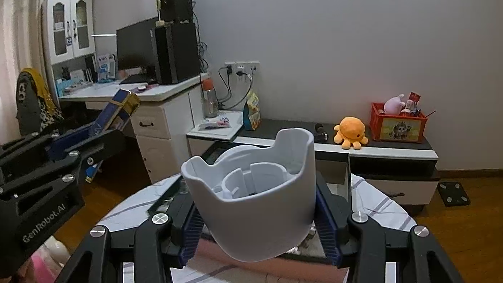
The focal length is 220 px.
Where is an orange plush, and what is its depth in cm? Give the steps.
Pixel: (349, 131)
Edges: (350, 146), (351, 116)
Span in pixels = sqrt((351 - 350)^2 + (146 - 116)^2) = 30 px
Real span ≈ 15.2 cm
Distance from the camera = focal length * real span / span in pixels = 220 * 15.2 / 30 = 111.5 cm
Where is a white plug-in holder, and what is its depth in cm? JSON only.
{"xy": [261, 178], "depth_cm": 11.6}
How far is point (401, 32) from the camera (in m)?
1.022
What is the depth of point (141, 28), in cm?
135.3
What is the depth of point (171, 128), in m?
1.139
